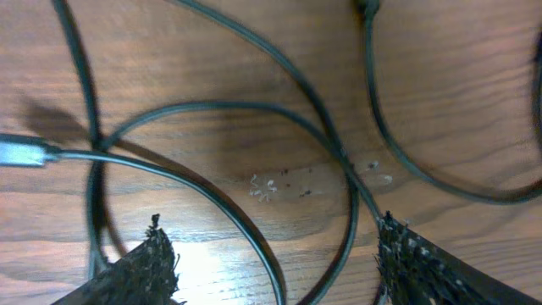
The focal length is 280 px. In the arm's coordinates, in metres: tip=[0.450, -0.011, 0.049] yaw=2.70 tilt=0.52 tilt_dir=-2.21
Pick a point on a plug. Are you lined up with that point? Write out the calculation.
Plug: pixel (25, 151)
Spot straight below the gripper: (256, 223)
Offset right in the image ≈ -0.116 m
Offset up in the image ≈ 0.037 m
Image right, in the arm's axes = (cos(yaw), sin(yaw)) = (cos(2.70), sin(2.70)) = (-0.904, 0.427)
Image up, in the arm's axes = (-sin(yaw), cos(yaw)) = (-0.427, -0.904)
Move = offset right × image right + offset up × image up = -0.116 × (-0.904, 0.427) + 0.037 × (-0.427, -0.904) = (0.089, -0.083) m
Goal = tip + move = (0.450, -0.011) + (0.089, -0.083) = (0.539, -0.094) m
Distance to move = √(0.089² + (-0.083)²) = 0.122 m
Lined up (within 0.02 m)? 0.122 ≥ 0.02, so no
